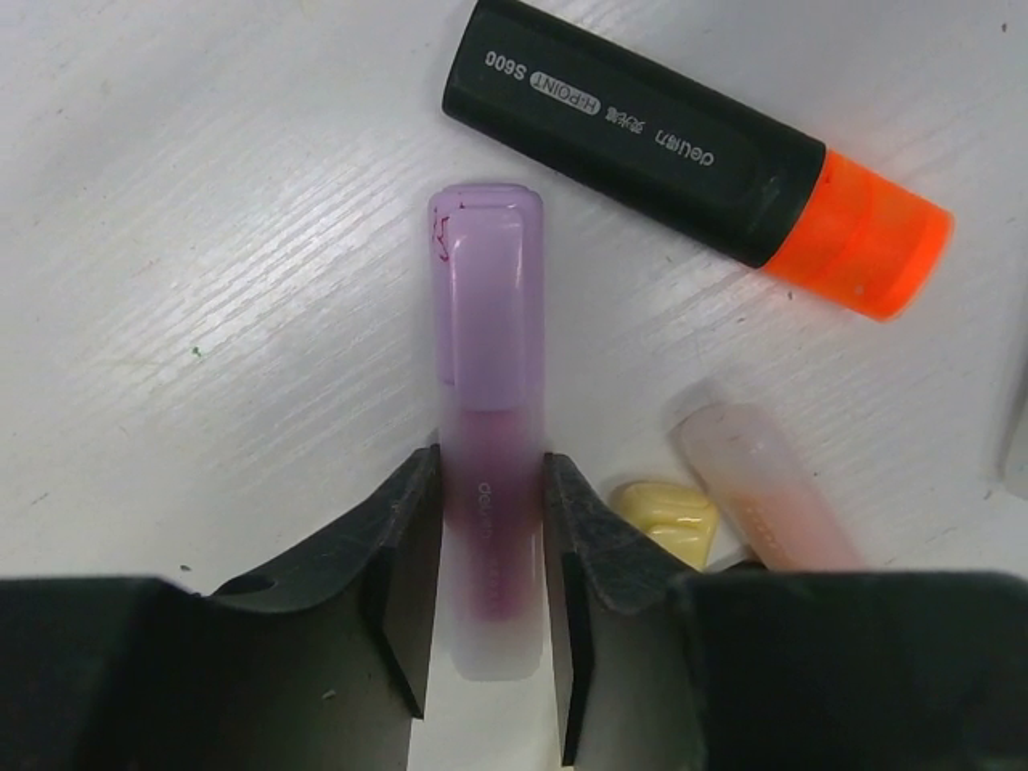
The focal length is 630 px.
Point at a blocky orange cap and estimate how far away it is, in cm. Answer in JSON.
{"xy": [864, 244], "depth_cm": 12.6}
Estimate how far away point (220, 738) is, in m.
0.045
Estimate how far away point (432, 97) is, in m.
0.128
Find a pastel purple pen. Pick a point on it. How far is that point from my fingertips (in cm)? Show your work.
Where the fingertips would meet: pixel (493, 463), depth ≈ 14.9 cm
Pastel purple pen: pixel (487, 225), depth ≈ 12.4 cm
Forward = object depth - fingertip depth = 12.4 - 14.9 = -2.5 cm
Right of the fingertips ≈ 0.0 cm
Down from the fingertips ≈ -5.0 cm
Total distance = √(forward² + right² + down²) = √((-2.5)² + 0.0² + (-5.0)²) = 5.6 cm
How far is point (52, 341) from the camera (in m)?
0.137
